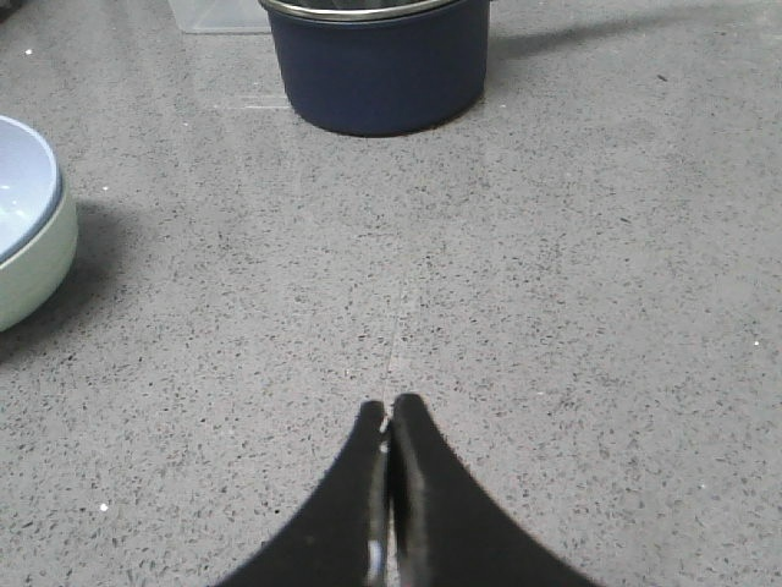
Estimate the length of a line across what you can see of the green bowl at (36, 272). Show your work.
Physical span ≈ 9.6 cm
Edges: (39, 133), (39, 306)
Apparent span = 306 − 133 = 173 px
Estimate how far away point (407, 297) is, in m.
0.322
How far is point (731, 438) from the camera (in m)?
0.252
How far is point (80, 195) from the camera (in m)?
0.411
